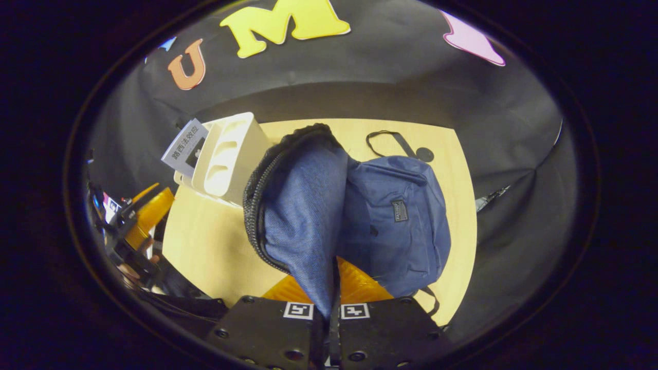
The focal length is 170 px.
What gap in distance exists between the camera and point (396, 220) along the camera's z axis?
0.348m

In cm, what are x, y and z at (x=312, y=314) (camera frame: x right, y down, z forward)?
(-0.6, 6.1, 6.3)

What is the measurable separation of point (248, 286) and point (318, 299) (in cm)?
47.0

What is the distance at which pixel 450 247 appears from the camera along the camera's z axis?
0.944ft

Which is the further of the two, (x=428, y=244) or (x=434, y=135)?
(x=434, y=135)

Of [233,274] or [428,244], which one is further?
[233,274]

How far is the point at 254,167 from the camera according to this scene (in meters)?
0.418

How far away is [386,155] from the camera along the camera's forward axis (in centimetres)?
45.2

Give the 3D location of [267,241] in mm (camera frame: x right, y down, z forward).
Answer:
(-37, 30, 100)

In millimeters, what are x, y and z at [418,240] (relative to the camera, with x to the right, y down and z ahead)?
(199, 97, 314)

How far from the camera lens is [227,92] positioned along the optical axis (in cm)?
43.7

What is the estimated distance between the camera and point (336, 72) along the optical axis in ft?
1.065

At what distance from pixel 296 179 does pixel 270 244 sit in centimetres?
5.2

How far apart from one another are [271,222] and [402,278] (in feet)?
1.037

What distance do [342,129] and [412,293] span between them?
1.916ft

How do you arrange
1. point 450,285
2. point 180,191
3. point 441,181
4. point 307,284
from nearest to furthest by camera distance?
point 307,284, point 450,285, point 441,181, point 180,191

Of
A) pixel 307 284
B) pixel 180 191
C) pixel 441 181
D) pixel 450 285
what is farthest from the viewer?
pixel 180 191

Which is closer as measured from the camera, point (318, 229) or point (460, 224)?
point (318, 229)

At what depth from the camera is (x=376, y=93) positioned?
37.8 cm

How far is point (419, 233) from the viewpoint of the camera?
32.0cm

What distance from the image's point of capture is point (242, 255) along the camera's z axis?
0.451 meters

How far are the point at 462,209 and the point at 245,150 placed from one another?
59.3cm

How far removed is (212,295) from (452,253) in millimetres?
793
